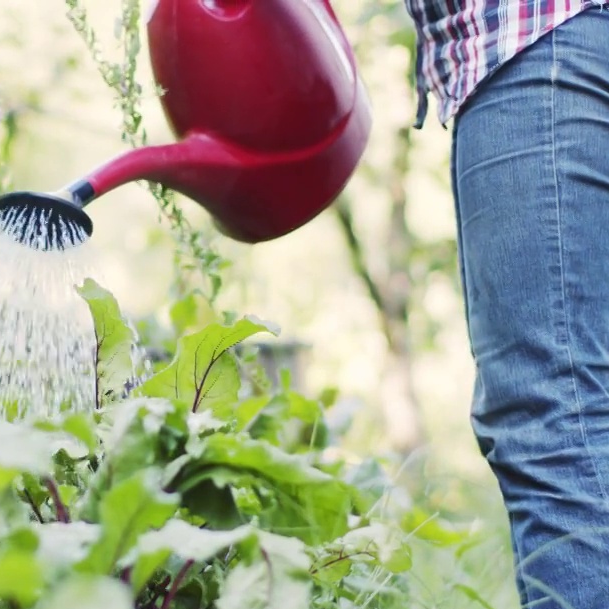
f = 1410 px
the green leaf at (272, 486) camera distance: 1.49 m.
